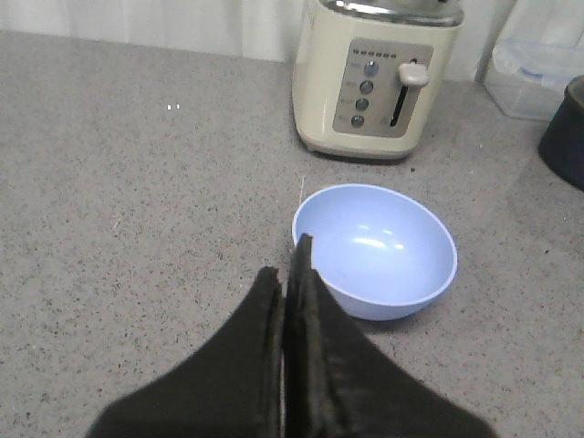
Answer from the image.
How far does the spot at pixel (322, 335) lie from the point of view of this shot? A rough figure will do. -> Estimated at 84 mm.
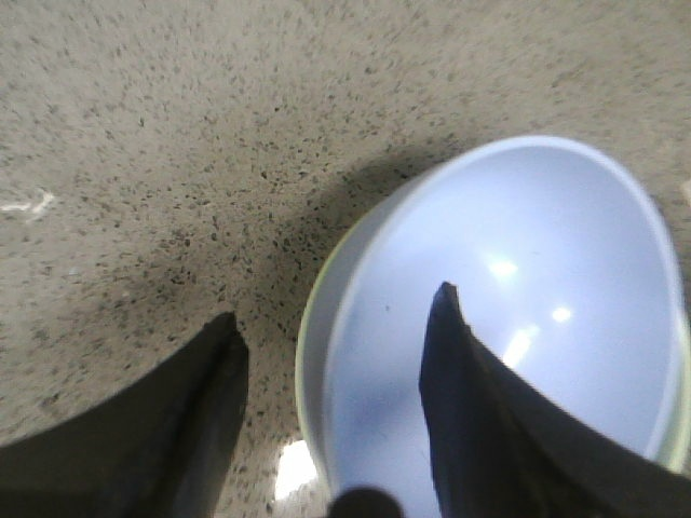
How far does the spot at pixel (122, 485) lie from the point of view of this shot? A rough figure will do. -> Estimated at 63 mm.
